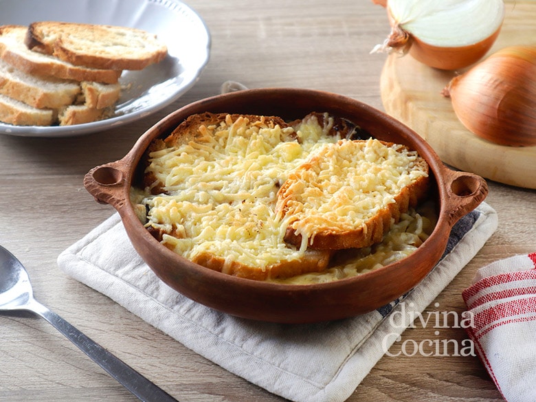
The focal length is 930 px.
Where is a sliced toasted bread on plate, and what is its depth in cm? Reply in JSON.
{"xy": [97, 45], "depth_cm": 73.4}
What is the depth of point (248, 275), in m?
0.49
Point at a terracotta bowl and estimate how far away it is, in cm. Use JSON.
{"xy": [290, 295], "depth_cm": 47.7}
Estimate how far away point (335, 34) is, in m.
0.85
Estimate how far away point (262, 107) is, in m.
0.61
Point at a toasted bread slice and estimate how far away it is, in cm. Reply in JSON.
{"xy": [350, 194], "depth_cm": 53.1}
